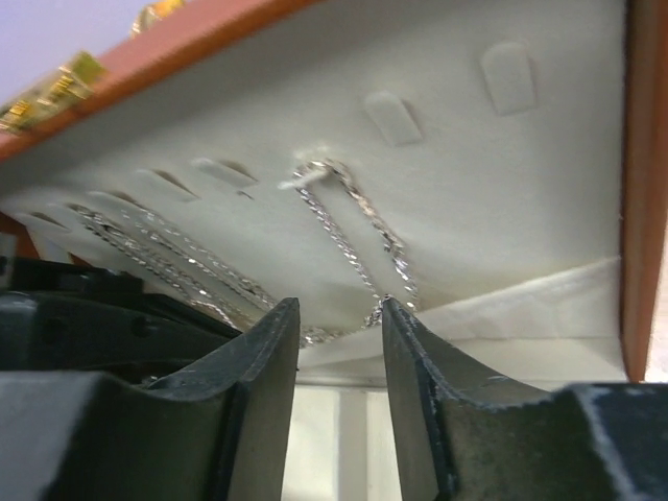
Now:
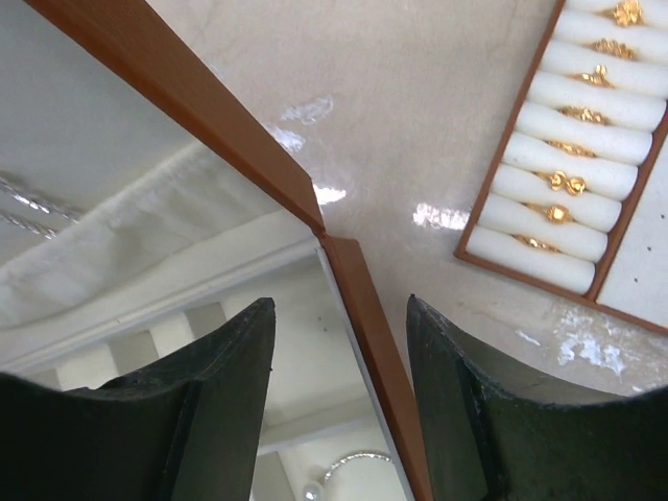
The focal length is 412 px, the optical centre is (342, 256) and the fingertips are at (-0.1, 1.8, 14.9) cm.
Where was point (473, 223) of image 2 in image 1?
out of view
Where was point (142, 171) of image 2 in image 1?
[507, 284]
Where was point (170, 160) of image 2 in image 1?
[543, 279]
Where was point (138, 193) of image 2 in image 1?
[491, 301]
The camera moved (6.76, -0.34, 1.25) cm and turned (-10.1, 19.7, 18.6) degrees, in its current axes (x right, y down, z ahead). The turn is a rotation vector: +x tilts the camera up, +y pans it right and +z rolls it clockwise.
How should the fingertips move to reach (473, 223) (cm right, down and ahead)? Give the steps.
Match in image 1: out of view, so can't triangulate
Depth ~ 19.3 cm
Right of the camera = (x - centre x) * depth / focal length = (473 - 342) * 19.3 / 412 = 6.1 cm
Down from the camera = (y - centre y) * depth / focal length = (223 - 256) * 19.3 / 412 = -1.5 cm
Offset = (right, down, depth) - fingertips = (6.1, -1.5, 19.3) - (-0.1, 1.8, 14.9) = (6.2, -3.3, 4.4) cm
Is that point where the fingertips would close? no
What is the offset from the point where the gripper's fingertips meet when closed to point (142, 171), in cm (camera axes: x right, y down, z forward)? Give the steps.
Match in image 1: (507, 284)
Lens distortion: small
Without the rotation = (507, 284) rotated by (10.1, -19.7, -18.6) degrees = (349, 183)
Shift in x = 349 - 142 = 207 px
Pixels from centre = 349 - 342 = 7 px
Depth = (focal length * move right - pixels from centre * move ahead) / shift = (412 * 6.76 - 7 * 1.25) / 207 = (2785.12 - 8.75) / 207 = 2776.37 / 207 = 13.4 cm
Right of the camera = (x - centre x) * depth / focal length = (142 - 342) * 13.4 / 412 = -6.5 cm
Down from the camera = (y - centre y) * depth / focal length = (171 - 256) * 13.4 / 412 = -2.8 cm
Offset = (right, down, depth) - fingertips = (-6.5, -2.8, 13.4) - (-0.1, 1.8, 14.9) = (-6.4, -4.6, -1.5) cm
Is that point where the fingertips would close? no
